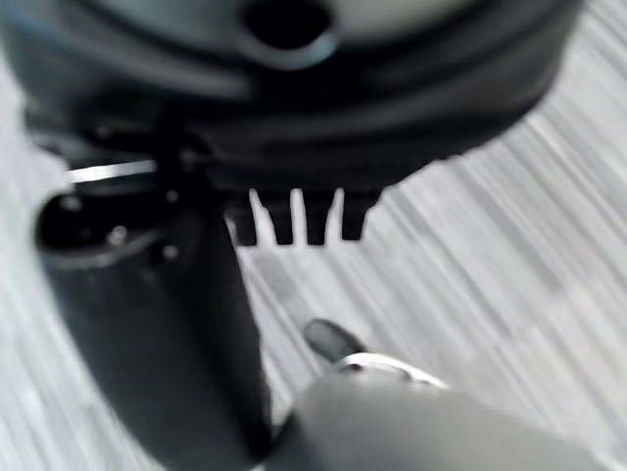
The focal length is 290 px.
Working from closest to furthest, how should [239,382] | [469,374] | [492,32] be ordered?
[492,32]
[239,382]
[469,374]

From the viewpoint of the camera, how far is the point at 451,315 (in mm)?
590

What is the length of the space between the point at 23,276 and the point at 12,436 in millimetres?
329

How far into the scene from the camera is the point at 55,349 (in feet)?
2.001

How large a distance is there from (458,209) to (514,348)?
295 mm

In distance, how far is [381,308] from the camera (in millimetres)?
596

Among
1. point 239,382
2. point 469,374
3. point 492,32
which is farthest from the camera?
point 469,374

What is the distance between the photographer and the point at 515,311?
1.932 ft

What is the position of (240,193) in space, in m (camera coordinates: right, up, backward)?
(-0.027, 0.019, -0.109)

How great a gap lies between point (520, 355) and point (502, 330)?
0.057 meters

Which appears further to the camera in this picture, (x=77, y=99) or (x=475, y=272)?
(x=475, y=272)

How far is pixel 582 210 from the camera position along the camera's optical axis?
0.624m

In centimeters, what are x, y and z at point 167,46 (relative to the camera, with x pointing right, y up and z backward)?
(-1.9, 2.6, -3.9)

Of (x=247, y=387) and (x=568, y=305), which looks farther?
(x=568, y=305)

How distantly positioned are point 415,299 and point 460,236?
164mm

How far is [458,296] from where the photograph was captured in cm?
59.6

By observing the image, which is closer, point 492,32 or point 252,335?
point 492,32

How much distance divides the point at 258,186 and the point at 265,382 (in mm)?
52

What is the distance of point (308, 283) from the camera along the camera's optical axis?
0.611m

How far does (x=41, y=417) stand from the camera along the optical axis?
0.590m

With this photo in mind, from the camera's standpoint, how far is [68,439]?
0.578 meters

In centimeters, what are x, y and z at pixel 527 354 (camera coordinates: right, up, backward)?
(41.7, -21.2, -57.5)

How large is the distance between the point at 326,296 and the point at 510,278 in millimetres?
376
